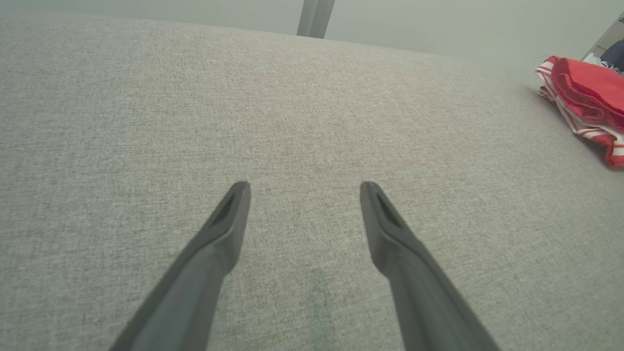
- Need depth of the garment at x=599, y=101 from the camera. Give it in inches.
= 13.5
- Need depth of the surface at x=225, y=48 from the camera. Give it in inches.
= 10.4
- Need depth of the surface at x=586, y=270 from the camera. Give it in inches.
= 7.8
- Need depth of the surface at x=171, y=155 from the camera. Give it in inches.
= 6.3
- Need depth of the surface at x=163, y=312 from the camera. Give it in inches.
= 2.3
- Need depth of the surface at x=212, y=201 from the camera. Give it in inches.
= 5.8
